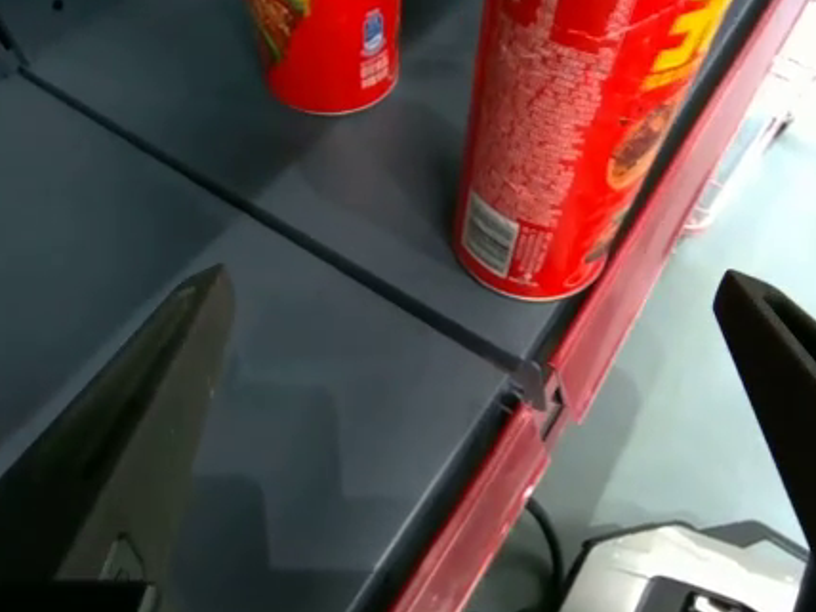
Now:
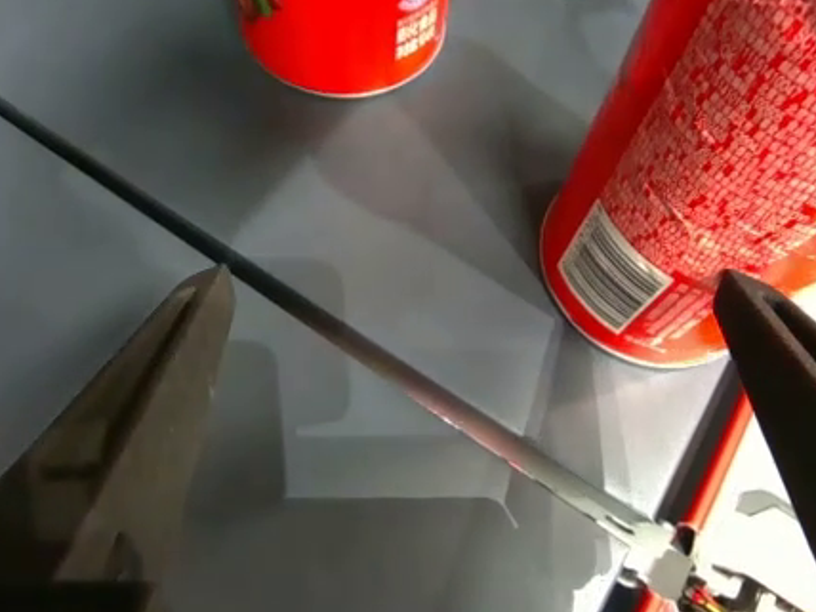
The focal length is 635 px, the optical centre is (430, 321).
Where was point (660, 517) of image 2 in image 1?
[530, 359]
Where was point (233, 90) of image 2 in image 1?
[259, 115]
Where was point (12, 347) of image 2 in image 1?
[117, 263]
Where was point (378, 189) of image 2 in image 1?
[352, 172]
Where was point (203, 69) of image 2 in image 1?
[239, 103]
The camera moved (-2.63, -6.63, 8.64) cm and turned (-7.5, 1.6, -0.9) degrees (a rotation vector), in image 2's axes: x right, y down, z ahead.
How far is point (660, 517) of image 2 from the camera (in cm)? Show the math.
Same point in image 1: (530, 359)
Lens distortion: small
With the camera's turn undone = (530, 359) rotated by (7.5, -1.6, 0.9) degrees = (512, 277)
Parallax in y = 277 - 517 = -240 px
Pixels from centre = 277 - 321 = -44 px
Depth = (focal length * move down - pixels from centre * move ahead) / parallax = (635 * (-6.63) - (-44) * 8.64) / (-240) = (-4210.05 - (-380.16)) / (-240) = -3829.89 / (-240) = 16.0 cm
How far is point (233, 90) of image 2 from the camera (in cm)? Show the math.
Same point in image 1: (259, 115)
Lens distortion: small
With the camera's turn undone = (259, 115) rotated by (7.5, -1.6, 0.9) degrees = (234, 13)
Parallax in y = 13 - 90 = -77 px
Pixels from centre = 13 - 321 = -308 px
Depth = (focal length * move down - pixels from centre * move ahead) / parallax = (635 * (-6.63) - (-308) * 8.64) / (-77) = (-4210.05 - (-2661.12)) / (-77) = -1548.93 / (-77) = 20.1 cm
